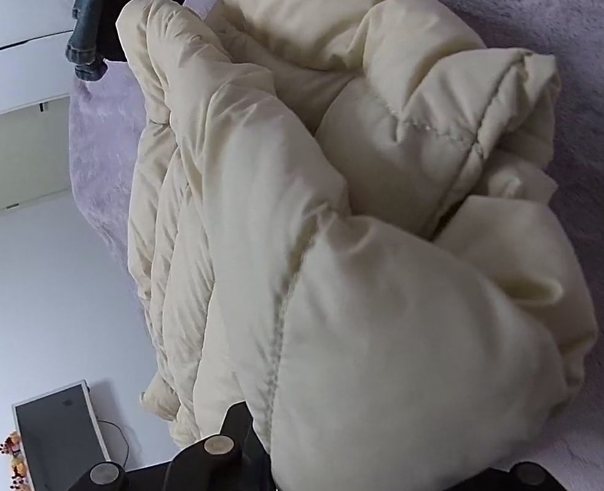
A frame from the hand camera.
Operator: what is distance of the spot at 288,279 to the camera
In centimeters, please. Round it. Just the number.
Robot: 6
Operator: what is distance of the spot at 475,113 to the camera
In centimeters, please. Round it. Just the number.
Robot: 6
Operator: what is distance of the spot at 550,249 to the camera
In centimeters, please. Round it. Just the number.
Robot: 5
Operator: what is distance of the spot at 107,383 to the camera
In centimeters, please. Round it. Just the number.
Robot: 145
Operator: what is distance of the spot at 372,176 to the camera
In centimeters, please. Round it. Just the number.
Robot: 8
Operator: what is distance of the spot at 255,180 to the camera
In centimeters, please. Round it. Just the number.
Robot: 7
